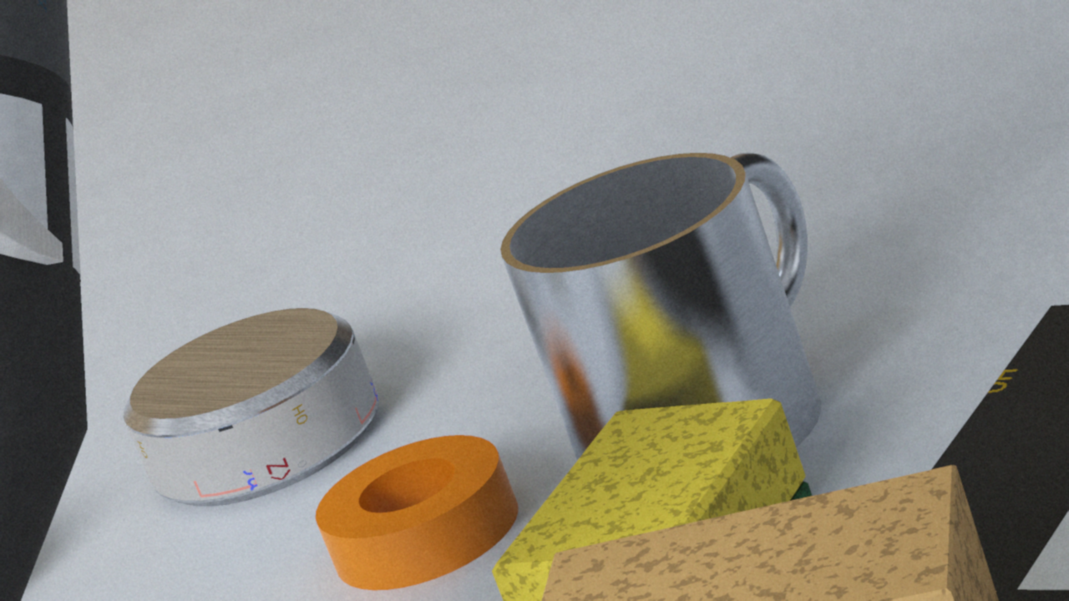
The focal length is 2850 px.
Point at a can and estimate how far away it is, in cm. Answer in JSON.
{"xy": [251, 407], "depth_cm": 95.5}
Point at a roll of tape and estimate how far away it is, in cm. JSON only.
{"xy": [417, 512], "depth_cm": 87.1}
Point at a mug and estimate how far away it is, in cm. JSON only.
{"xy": [667, 294], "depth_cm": 83.7}
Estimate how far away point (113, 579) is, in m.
0.948
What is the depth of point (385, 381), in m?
1.024
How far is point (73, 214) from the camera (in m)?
0.676
